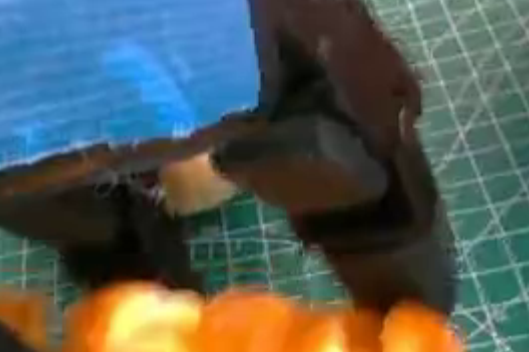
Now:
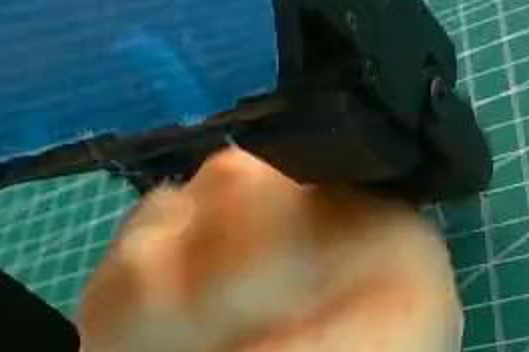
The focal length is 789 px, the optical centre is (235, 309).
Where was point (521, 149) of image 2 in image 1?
out of view
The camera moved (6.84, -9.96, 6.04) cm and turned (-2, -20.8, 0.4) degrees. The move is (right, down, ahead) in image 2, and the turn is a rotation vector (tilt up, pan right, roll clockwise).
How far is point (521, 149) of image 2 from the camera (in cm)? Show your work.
Same point in image 1: out of view, so can't triangulate
Depth ≈ 17.4 cm
